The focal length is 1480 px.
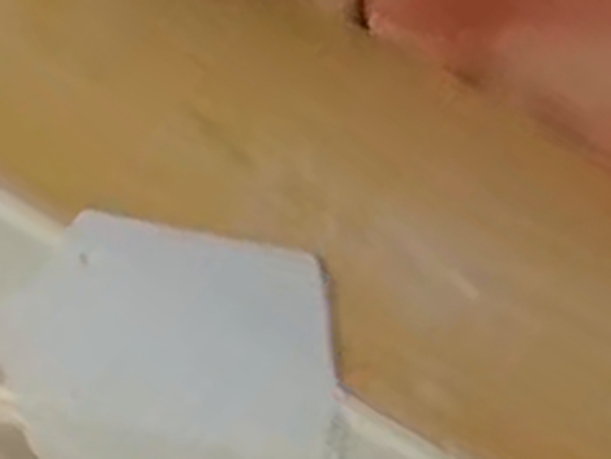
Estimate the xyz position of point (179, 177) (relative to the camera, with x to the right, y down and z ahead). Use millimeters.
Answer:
(-48, -20, 562)

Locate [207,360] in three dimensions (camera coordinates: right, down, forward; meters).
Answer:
(-0.034, 0.045, 0.517)

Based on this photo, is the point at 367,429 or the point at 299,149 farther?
the point at 299,149

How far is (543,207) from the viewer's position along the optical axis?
1.894ft

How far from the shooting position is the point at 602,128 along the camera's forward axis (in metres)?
0.593

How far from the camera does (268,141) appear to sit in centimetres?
58.5

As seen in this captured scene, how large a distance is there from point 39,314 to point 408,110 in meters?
0.183

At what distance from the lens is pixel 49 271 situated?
0.533 metres

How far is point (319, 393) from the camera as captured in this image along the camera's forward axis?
1.687 feet

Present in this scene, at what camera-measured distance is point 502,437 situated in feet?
1.679

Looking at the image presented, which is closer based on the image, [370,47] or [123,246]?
[123,246]

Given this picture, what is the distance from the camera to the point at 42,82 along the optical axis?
1.915 feet

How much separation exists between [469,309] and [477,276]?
1.5 centimetres

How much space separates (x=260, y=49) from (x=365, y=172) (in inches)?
2.83

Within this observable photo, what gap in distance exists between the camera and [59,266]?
0.534 metres

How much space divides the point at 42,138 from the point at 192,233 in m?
0.069

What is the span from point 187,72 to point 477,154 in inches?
4.81

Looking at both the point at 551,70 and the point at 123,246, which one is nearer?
the point at 123,246

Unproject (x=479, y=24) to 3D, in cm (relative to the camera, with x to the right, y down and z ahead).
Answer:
(7.1, -8.3, 60.1)

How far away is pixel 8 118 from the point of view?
56.3cm

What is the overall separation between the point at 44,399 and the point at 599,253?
0.217 m
